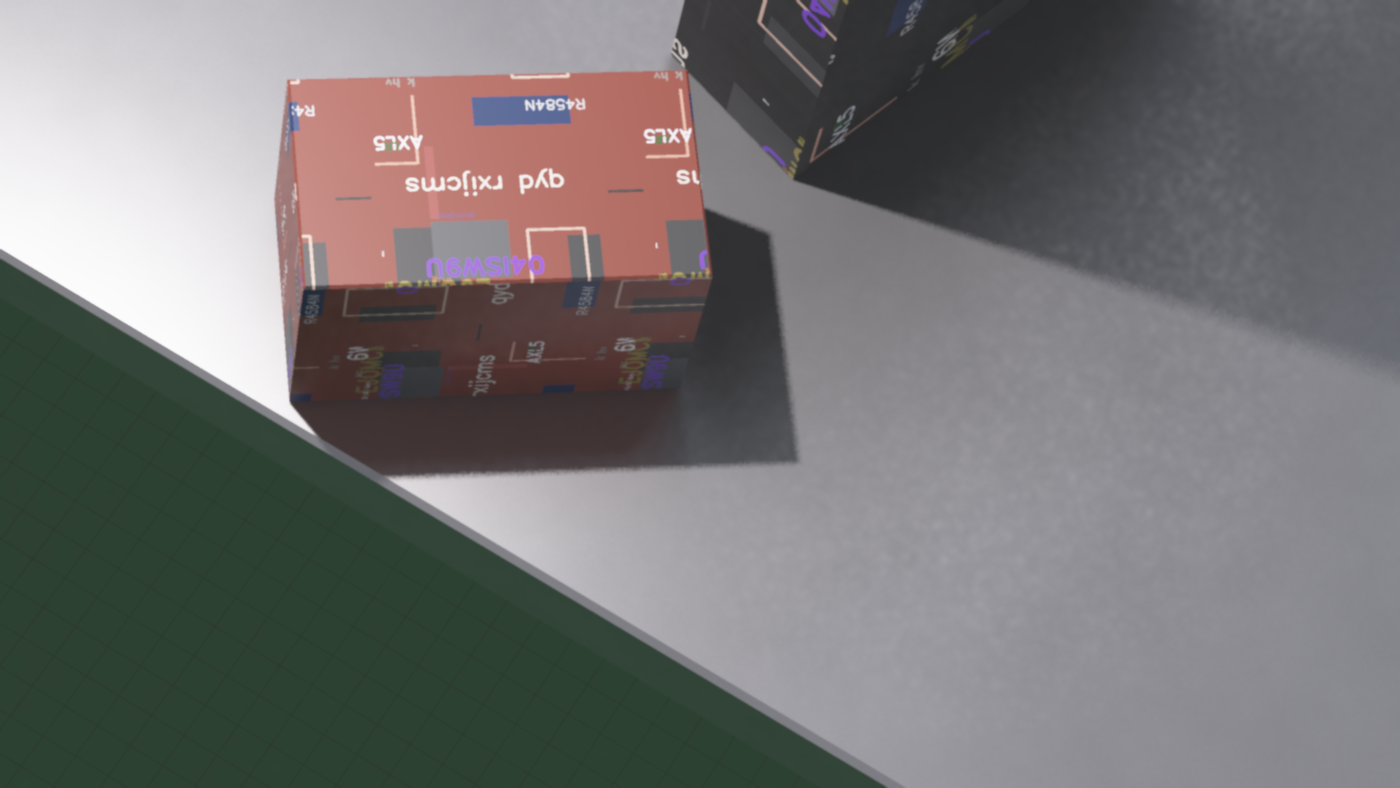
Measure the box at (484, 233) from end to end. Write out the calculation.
Real span ≈ 12.6 cm
Endpoints: (277, 241), (705, 226)
Apparent span = sqrt((705 - 277)^2 + (241 - 226)^2) = 428 px
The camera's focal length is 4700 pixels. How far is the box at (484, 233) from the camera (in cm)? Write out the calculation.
Distance from the camera = focal length * real span / apparent span = 4700 * 12.6 / 428 = 138.4 cm
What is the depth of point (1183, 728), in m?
1.35
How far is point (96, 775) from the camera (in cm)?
226.2
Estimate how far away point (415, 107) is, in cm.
132.8
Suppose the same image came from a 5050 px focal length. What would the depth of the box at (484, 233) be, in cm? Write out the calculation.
Distance from the camera = focal length * real span / apparent span = 5050 * 12.6 / 428 = 148.7 cm
